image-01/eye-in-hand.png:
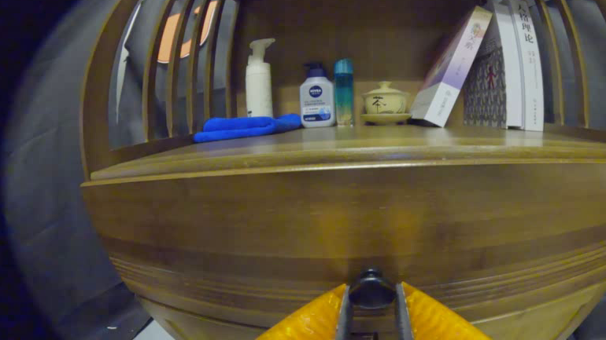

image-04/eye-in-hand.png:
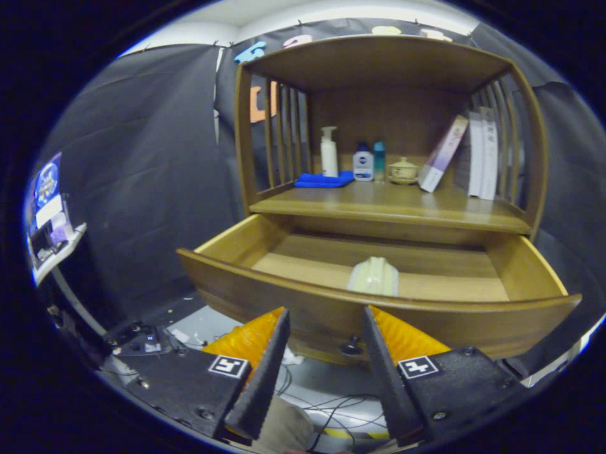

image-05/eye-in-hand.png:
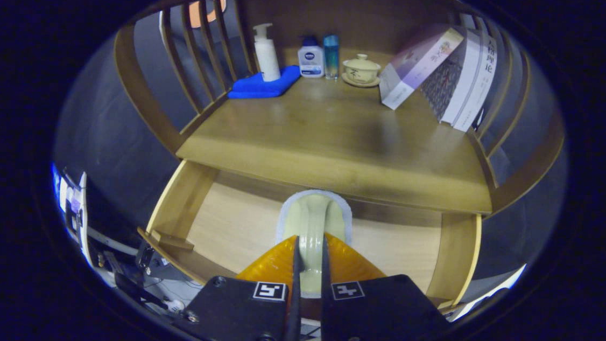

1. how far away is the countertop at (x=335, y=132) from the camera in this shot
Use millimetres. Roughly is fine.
~241 mm.
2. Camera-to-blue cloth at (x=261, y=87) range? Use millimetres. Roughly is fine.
~322 mm.
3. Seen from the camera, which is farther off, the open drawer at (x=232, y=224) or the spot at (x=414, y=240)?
The open drawer at (x=232, y=224).
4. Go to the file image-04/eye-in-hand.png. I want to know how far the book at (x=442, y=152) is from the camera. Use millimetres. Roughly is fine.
~353 mm.
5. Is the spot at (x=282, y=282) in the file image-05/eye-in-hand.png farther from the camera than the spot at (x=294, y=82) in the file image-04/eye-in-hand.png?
No.
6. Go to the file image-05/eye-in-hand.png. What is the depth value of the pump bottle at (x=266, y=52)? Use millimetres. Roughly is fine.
~290 mm.
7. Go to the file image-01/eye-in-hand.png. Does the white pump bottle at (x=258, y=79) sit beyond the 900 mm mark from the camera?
No.
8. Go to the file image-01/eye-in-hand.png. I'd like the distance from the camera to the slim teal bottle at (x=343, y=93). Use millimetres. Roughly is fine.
~429 mm.
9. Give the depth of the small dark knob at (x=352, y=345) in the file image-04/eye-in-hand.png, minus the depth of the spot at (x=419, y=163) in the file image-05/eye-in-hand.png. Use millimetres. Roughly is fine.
-37 mm.
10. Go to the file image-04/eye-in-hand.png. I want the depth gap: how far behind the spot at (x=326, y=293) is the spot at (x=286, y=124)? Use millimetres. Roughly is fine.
~356 mm.
